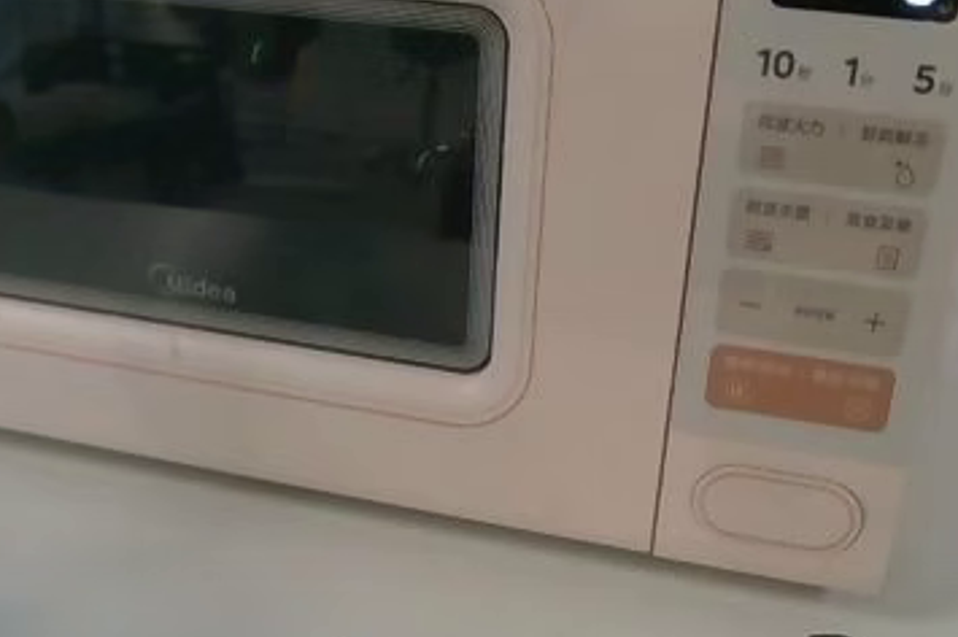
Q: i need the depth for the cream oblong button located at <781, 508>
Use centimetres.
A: 36.4 cm
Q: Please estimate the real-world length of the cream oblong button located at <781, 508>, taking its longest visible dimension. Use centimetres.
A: 5.7 cm
